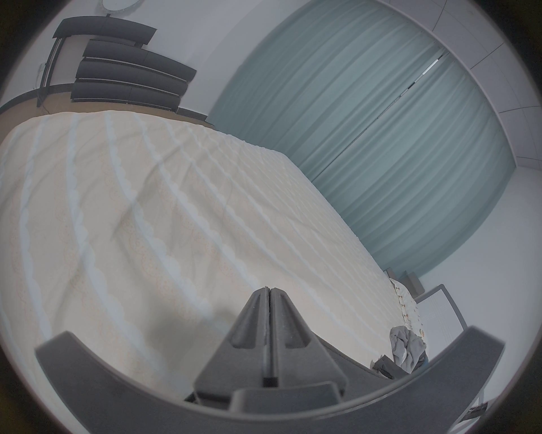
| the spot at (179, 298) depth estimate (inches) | 5.1 |
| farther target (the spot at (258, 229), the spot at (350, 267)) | spot at (350, 267) |
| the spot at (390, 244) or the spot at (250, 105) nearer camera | spot at (390, 244) |
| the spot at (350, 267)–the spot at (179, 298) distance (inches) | 23.1 |
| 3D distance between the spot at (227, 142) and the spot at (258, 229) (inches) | 15.7 |
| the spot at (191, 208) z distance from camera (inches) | 8.6 |
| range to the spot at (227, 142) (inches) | 20.0 |
